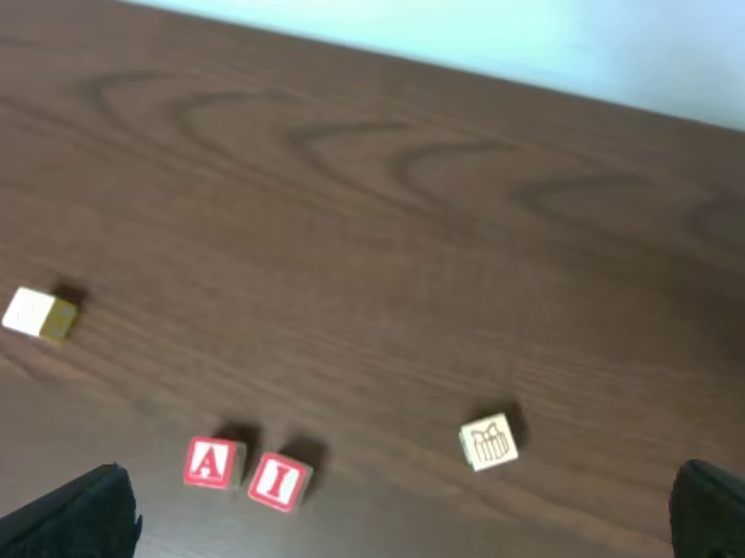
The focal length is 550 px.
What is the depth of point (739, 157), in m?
0.452
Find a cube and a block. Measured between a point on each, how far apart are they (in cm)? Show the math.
Cube: pixel (38, 315), depth ≈ 39.7 cm
Block: pixel (276, 490), depth ≈ 35.7 cm
Difference in the image plane ≈ 21.4 cm
Depth difference = 39.7 - 35.7 = 4.0 cm
Straight-line distance = √(difference in the image plane² + depth difference²) = √(21.4² + 4.0²) = 21.8 cm
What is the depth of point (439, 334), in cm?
41.6
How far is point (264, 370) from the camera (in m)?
0.412
